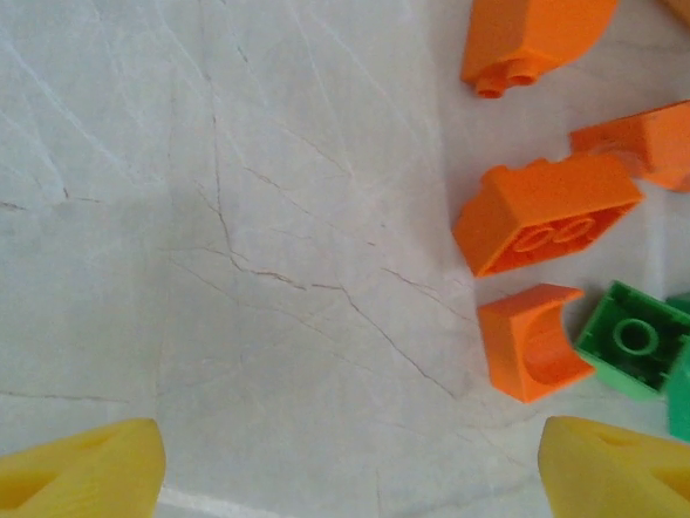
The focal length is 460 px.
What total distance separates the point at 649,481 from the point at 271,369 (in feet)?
0.339

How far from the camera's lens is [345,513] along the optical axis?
0.154 metres

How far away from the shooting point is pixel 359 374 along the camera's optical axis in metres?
0.153

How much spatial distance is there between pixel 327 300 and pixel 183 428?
0.189ft

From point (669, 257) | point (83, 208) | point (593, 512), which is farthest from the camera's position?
point (669, 257)

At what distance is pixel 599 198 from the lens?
0.136 m

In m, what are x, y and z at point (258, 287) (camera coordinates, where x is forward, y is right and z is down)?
(0.140, -0.026, 0.009)

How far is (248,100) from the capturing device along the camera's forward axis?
136mm

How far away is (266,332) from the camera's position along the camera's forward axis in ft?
0.465

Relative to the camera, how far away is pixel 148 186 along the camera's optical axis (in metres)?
0.128

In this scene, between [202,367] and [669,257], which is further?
[669,257]

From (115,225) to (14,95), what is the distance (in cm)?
4.0

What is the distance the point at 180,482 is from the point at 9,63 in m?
0.123

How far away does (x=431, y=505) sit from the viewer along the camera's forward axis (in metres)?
0.165

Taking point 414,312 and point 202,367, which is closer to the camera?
point 202,367

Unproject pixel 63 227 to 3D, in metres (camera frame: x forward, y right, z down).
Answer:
(0.122, -0.075, -0.008)

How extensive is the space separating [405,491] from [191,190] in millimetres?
125

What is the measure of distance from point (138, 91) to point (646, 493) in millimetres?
140

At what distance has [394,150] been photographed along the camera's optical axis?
15.2 cm

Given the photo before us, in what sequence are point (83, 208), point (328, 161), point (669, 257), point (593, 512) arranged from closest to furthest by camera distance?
point (593, 512), point (83, 208), point (328, 161), point (669, 257)

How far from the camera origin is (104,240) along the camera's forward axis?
126mm

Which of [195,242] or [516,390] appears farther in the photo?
[516,390]

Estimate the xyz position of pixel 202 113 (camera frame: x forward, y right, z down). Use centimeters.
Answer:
(13.2, -4.1, -4.2)
